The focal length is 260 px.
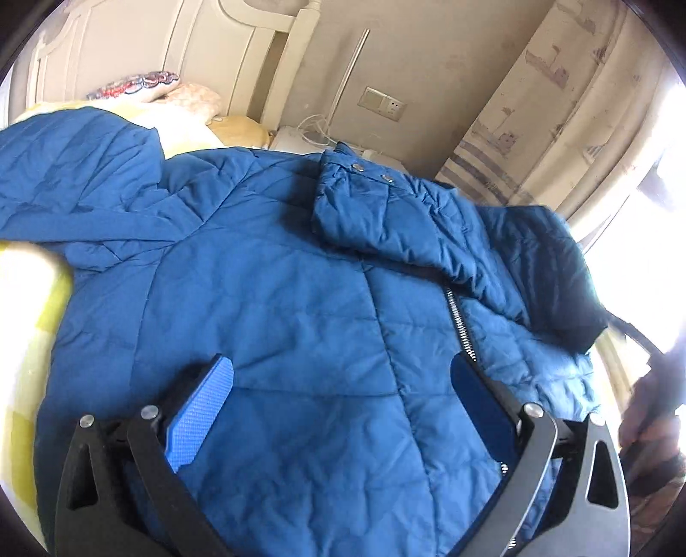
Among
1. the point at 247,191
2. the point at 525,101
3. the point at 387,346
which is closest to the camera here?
the point at 387,346

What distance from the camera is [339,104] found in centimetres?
79.3

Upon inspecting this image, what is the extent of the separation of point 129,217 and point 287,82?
2.791ft

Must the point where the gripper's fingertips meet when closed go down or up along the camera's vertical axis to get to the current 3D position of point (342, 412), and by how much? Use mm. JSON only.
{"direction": "down", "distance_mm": 24}

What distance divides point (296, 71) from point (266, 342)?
2.991ft

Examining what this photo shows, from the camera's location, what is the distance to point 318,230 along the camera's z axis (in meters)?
0.18

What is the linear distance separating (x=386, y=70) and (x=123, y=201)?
0.96m

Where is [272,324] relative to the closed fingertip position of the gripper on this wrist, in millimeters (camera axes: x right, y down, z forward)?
(-35, -13, 0)

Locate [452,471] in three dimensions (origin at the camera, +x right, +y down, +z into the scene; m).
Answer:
(0.056, 0.094, 0.099)

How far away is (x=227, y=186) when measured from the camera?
0.19 m

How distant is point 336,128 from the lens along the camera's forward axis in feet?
2.82

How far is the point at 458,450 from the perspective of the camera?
0.11 metres

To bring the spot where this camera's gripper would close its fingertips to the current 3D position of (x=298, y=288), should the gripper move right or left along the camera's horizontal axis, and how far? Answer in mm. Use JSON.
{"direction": "left", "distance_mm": 25}

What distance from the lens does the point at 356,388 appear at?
0.12m

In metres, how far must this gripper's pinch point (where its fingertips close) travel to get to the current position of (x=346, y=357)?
0.006

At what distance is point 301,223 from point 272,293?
7.1cm

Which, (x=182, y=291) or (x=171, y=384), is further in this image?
(x=182, y=291)

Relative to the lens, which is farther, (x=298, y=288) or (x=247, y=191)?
(x=247, y=191)

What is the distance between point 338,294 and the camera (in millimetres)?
162

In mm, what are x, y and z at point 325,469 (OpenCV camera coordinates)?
(-6, 74, 86)

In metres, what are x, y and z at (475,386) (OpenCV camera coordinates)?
(0.050, 0.039, 0.085)

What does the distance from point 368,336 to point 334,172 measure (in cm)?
13.4

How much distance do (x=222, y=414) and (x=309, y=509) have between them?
0.168 ft

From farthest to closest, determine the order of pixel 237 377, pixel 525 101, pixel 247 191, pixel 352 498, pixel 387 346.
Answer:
1. pixel 525 101
2. pixel 247 191
3. pixel 387 346
4. pixel 237 377
5. pixel 352 498

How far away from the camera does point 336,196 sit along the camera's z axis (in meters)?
0.18

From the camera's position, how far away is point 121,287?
0.321ft

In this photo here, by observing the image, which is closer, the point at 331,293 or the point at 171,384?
the point at 171,384
